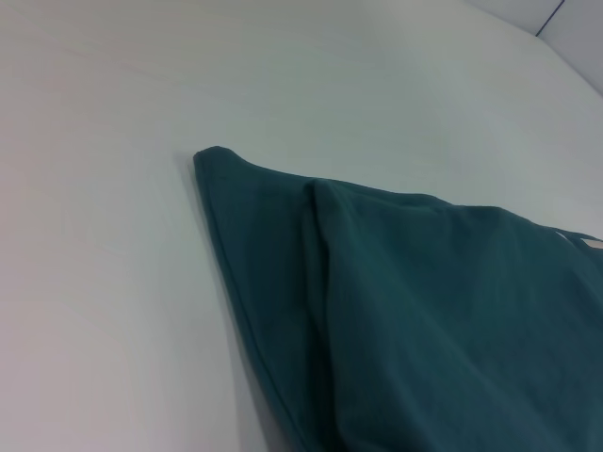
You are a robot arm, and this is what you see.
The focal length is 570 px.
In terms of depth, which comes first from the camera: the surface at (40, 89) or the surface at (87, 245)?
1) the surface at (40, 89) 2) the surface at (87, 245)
2

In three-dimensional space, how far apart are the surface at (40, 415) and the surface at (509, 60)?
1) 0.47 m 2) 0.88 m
2

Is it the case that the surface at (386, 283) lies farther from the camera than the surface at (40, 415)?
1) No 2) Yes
2

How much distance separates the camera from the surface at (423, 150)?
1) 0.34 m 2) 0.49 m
2

